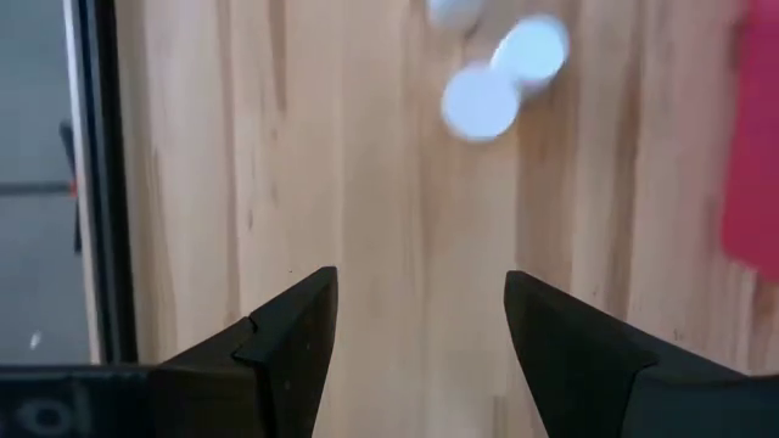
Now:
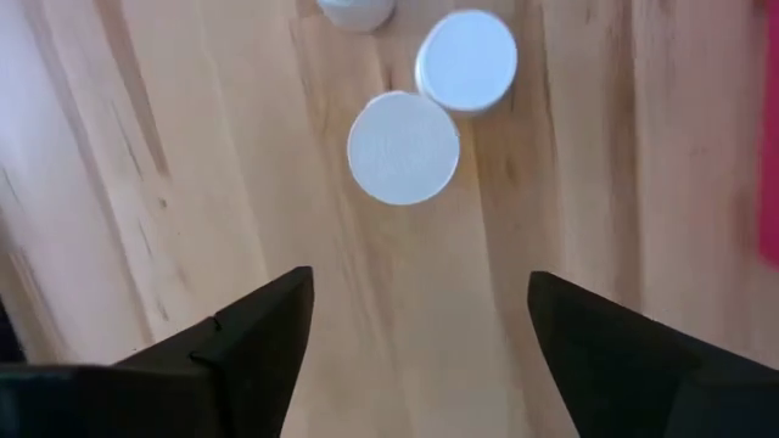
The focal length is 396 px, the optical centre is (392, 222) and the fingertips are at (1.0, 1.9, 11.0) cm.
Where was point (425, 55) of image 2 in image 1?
[502, 48]
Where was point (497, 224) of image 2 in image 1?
[526, 191]
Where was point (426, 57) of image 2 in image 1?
[502, 49]
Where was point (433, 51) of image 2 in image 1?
[508, 45]
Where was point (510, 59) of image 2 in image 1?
[561, 52]
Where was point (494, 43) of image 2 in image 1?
[552, 40]
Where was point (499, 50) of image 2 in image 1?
[553, 47]
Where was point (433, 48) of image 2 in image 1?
[508, 43]
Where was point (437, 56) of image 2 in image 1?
[510, 48]
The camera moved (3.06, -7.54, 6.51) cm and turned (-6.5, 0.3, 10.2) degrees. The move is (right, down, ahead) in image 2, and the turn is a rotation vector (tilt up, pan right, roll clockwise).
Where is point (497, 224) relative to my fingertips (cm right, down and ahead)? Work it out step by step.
Same point in image 1: (526, 191)
Lens distortion: small
With the camera's turn undone = (526, 191) rotated by (6.5, -0.3, -10.2) degrees = (514, 122)
Disparity in y = 122 − 224 = -102 px
Pixels from centre = 122 − 222 = -100 px
Depth = (focal length × move down − pixels from centre × move ahead) / disparity = (396 × (-7.54) − (-100) × 6.51) / (-102) = (-2985.84 − (-651)) / (-102) = -2334.84 / (-102) = 22.9 cm
Right of the camera = (x − centre x) × depth / focal length = (497 − 392) × 22.9 / 396 = 6.1 cm
Down from the camera = (y − centre y) × depth / focal length = (224 − 222) × 22.9 / 396 = 0.1 cm
From the fingertips = (right, down, depth) − fingertips = (6.1, 0.1, 22.9) − (1.0, 1.9, 11.0) = (5.1, -1.8, 11.9) cm
Between the fingers? no
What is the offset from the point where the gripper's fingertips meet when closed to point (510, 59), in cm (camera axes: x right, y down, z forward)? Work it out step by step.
Same point in image 1: (561, 52)
Lens distortion: small
With the camera's turn undone = (561, 52) rotated by (6.5, -0.3, -10.2) degrees = (530, -33)
Disparity in y = -33 − 59 = -92 px
Pixels from centre = -33 − 222 = -255 px
Depth = (focal length × move down − pixels from centre × move ahead) / disparity = (396 × (-7.54) − (-255) × 6.51) / (-92) = (-2985.84 − (-1660.05)) / (-92) = -1325.79 / (-92) = 14.4 cm
Right of the camera = (x − centre x) × depth / focal length = (510 − 392) × 14.4 / 396 = 4.3 cm
Down from the camera = (y − centre y) × depth / focal length = (59 − 222) × 14.4 / 396 = -5.9 cm
From the fingertips = (right, down, depth) − fingertips = (4.3, -5.9, 14.4) − (1.0, 1.9, 11.0) = (3.3, -7.8, 3.4) cm
Between the fingers? no
